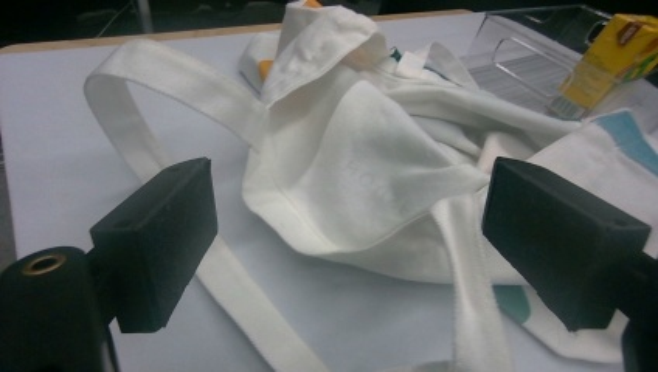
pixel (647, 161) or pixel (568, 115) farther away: pixel (568, 115)
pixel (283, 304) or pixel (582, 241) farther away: pixel (283, 304)
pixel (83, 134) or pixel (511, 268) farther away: pixel (83, 134)
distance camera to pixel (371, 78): 11.4 in
